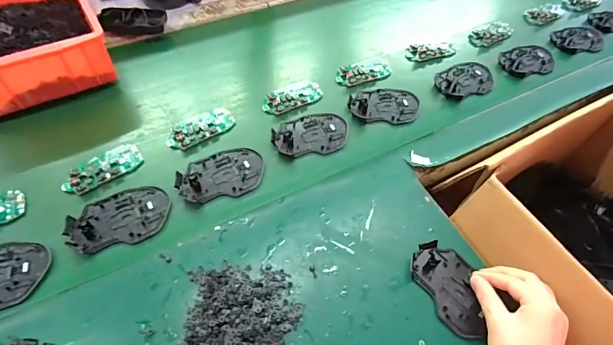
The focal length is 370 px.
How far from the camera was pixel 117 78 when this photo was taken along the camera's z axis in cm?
57.7

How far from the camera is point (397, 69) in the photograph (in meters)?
0.65

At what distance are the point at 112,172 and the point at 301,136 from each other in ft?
0.85

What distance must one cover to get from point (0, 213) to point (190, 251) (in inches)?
9.27

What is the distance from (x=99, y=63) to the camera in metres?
0.54

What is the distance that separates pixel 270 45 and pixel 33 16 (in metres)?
0.41

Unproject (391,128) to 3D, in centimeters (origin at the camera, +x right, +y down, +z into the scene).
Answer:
(13.0, -6.7, 56.3)

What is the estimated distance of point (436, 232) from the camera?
0.47m

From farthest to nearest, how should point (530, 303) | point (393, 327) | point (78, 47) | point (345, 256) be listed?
point (78, 47), point (345, 256), point (393, 327), point (530, 303)

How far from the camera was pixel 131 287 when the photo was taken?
1.330ft

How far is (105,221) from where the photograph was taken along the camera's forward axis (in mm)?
445

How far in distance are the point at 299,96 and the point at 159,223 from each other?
28.3 cm

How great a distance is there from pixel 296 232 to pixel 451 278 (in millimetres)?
189

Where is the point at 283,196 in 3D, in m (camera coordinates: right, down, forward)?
(-0.029, 0.031, 0.478)

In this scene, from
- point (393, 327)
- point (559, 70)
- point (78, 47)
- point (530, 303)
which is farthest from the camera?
point (559, 70)

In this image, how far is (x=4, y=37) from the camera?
1.954 ft

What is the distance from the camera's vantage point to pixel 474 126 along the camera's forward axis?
571mm

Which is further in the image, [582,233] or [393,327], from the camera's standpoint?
[582,233]

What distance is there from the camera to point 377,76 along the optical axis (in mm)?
622

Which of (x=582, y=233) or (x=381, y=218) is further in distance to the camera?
(x=582, y=233)

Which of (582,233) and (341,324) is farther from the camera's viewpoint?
(582,233)

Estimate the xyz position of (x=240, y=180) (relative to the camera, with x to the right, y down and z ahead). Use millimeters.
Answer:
(-88, 11, 491)

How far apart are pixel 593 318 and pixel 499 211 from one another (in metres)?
0.13
